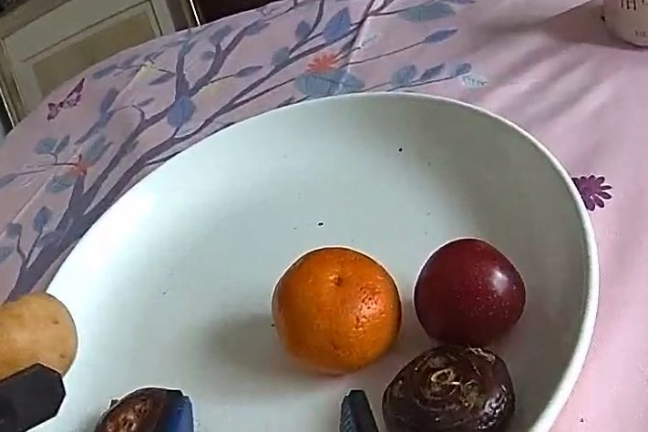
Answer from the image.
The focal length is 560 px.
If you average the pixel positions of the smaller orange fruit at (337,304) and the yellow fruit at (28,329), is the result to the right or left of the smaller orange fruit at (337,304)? left
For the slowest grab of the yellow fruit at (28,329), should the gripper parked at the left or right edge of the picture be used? right
